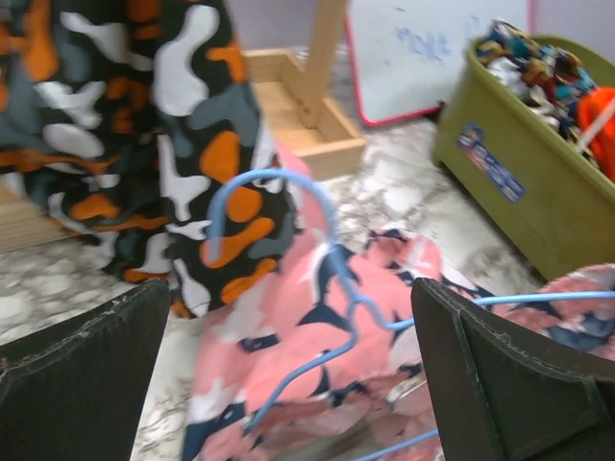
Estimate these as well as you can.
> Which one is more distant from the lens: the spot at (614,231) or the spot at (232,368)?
My answer is the spot at (614,231).
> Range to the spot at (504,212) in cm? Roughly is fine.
Approximately 54 cm.
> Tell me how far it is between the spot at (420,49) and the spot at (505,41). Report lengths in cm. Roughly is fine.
Approximately 15 cm.
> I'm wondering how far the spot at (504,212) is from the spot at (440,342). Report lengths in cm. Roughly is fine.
Around 47 cm.
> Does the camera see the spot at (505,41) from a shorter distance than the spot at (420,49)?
Yep
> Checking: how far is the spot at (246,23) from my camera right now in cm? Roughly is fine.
69 cm.
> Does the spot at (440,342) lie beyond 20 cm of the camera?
Nope
